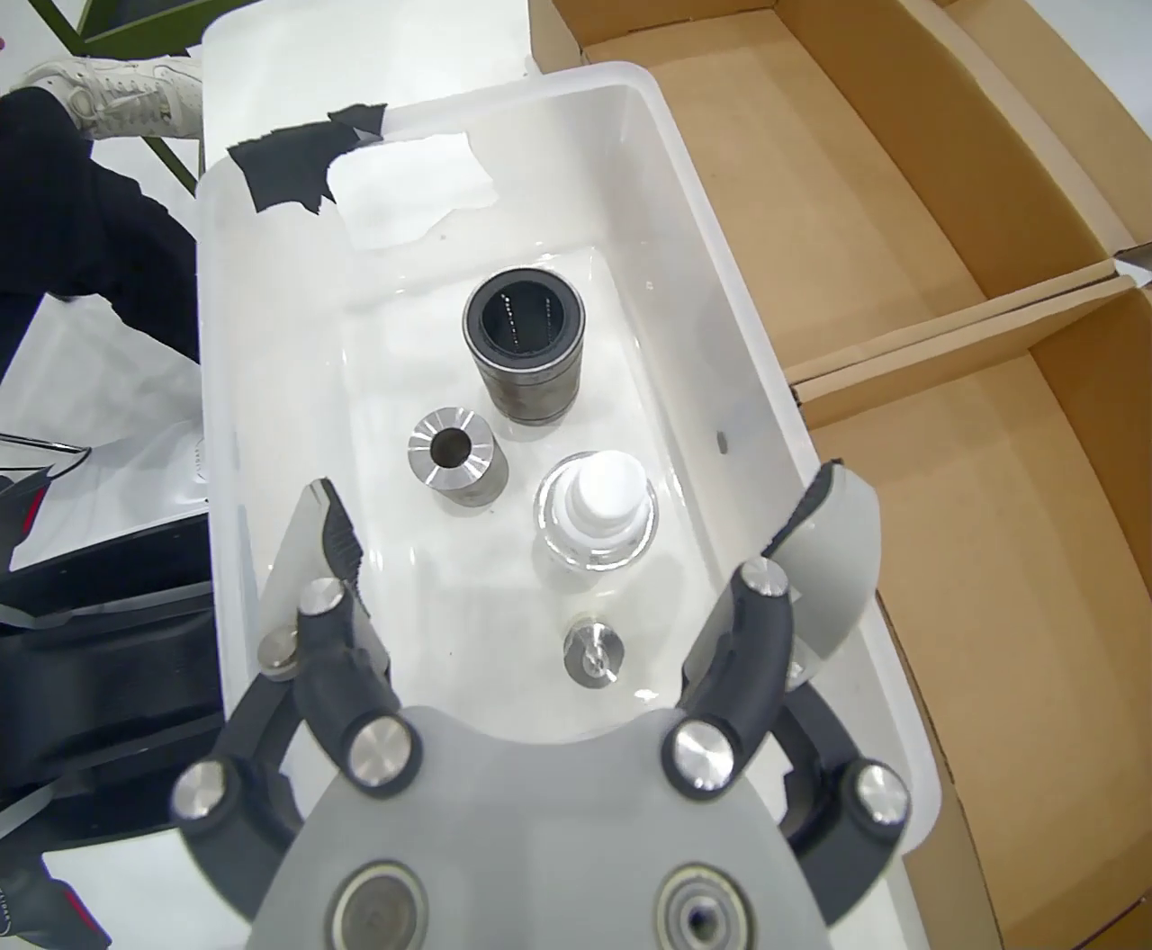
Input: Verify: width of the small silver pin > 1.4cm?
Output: Yes.
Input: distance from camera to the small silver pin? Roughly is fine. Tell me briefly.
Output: Relative to the camera, the small silver pin sits at a depth of 17cm.
